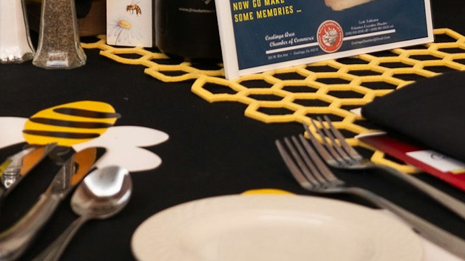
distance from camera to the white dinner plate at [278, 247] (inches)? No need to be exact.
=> 41 in
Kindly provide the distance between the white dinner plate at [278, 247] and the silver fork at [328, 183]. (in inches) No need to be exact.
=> 4 in
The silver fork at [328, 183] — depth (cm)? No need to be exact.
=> 114 cm
